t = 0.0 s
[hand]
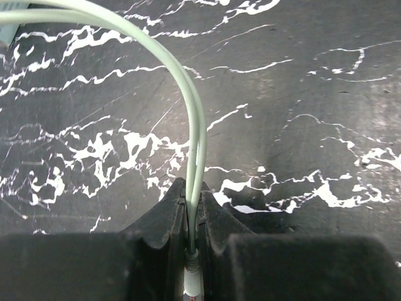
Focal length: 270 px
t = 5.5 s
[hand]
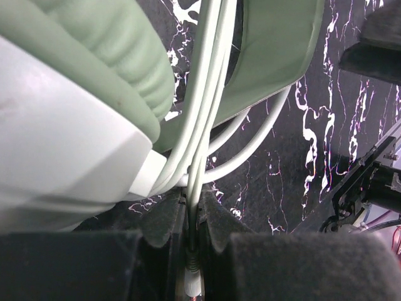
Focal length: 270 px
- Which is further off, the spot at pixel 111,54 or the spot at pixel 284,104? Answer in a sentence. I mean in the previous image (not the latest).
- The farther one is the spot at pixel 111,54.
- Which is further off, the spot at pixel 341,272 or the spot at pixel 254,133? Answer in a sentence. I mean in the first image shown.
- The spot at pixel 254,133 is farther.
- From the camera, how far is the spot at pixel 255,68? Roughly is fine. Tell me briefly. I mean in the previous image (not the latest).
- Approximately 7 in.
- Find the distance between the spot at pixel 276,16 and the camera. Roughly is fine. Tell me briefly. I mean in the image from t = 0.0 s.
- Estimated at 7 in.
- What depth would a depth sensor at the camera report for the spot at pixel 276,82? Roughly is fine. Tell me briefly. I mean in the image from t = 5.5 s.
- About 6 in from the camera.
